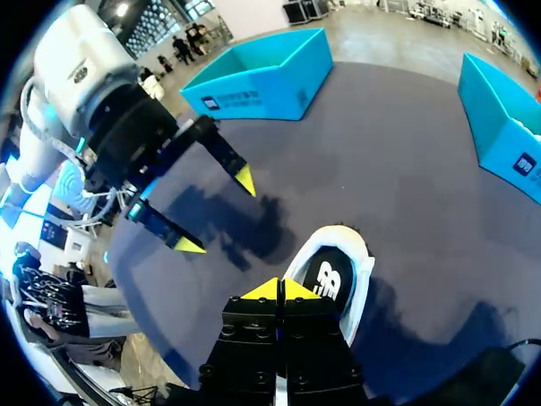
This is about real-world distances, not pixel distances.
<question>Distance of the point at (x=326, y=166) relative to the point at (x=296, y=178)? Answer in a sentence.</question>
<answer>Measured point to point, the point at (x=296, y=178) and the point at (x=326, y=166) are 2.3 in apart.</answer>
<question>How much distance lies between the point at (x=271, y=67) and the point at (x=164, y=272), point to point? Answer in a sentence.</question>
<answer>The segment joining the point at (x=271, y=67) and the point at (x=164, y=272) has a length of 18.9 in.</answer>
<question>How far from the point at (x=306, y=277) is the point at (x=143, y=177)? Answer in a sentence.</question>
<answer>Taking depth into account, the point at (x=143, y=177) and the point at (x=306, y=277) are 7.9 in apart.</answer>
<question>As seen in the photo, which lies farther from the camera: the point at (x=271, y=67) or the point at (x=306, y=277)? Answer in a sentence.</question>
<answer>As for the point at (x=271, y=67) and the point at (x=306, y=277), the farther away is the point at (x=271, y=67).</answer>
